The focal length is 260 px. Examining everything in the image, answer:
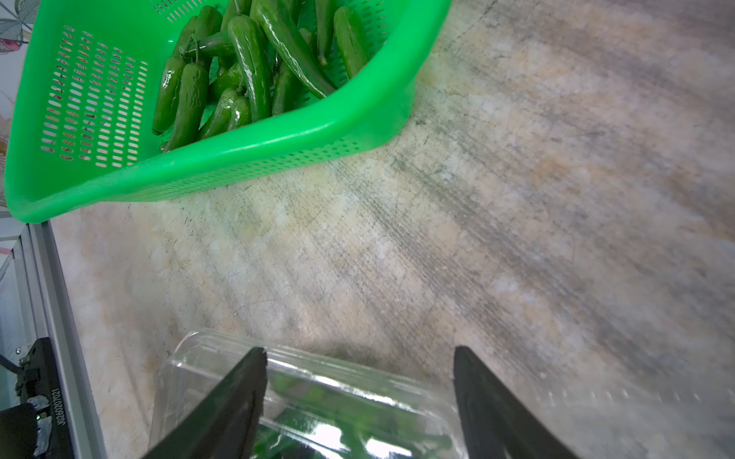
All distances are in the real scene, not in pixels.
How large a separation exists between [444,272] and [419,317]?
0.031m

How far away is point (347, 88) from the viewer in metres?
0.095

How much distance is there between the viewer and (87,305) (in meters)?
0.319

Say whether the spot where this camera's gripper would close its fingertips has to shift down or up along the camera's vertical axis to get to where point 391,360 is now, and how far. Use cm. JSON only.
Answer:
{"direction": "down", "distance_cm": 3.4}

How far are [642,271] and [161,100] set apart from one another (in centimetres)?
38.6

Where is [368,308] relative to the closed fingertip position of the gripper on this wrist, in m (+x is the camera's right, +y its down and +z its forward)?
(0.006, 0.006, 0.082)

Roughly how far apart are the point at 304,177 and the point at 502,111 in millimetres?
149

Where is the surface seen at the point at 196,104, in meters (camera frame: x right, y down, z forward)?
(-0.144, -0.096, 0.230)

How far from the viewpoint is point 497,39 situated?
0.170 m

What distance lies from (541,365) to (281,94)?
23.4 centimetres

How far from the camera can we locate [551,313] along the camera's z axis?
0.138 metres

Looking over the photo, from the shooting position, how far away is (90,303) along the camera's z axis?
318 mm

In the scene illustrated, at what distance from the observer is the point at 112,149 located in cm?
27.1

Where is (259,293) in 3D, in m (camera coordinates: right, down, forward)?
(-0.083, 0.057, 0.215)

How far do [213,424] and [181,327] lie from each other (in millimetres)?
232

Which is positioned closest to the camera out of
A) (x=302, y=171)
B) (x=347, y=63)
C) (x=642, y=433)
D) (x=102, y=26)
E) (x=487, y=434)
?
(x=487, y=434)

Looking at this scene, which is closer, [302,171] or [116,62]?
[302,171]

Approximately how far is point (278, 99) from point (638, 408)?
26.7 centimetres

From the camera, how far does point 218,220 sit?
0.248 metres

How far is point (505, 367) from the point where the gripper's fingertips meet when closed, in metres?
0.097

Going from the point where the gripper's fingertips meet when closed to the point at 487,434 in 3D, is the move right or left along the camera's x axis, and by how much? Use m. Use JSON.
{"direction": "right", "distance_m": 0.038}

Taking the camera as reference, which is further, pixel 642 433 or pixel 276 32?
pixel 276 32

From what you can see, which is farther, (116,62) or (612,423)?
(116,62)

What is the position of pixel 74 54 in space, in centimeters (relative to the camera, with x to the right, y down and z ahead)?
(-28.4, -15.3, 25.5)

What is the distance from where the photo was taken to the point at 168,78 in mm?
251

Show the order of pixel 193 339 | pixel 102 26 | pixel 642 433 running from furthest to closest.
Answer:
pixel 102 26 → pixel 193 339 → pixel 642 433

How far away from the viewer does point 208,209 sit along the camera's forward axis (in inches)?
10.06
